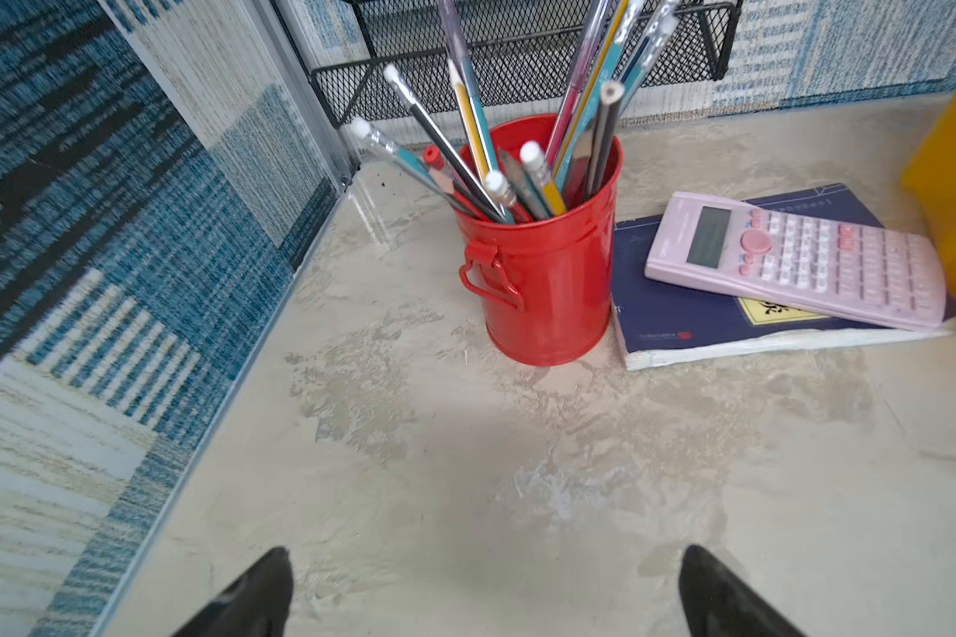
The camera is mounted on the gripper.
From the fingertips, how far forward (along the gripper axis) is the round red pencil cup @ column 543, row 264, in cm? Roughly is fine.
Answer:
about 13 centimeters
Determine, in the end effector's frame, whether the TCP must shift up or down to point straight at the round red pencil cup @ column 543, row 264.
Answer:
up
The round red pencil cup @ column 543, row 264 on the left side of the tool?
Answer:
no
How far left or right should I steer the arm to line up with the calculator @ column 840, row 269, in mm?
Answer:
215 millimeters right
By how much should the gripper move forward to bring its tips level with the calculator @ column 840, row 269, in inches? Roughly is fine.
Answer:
about 6 inches
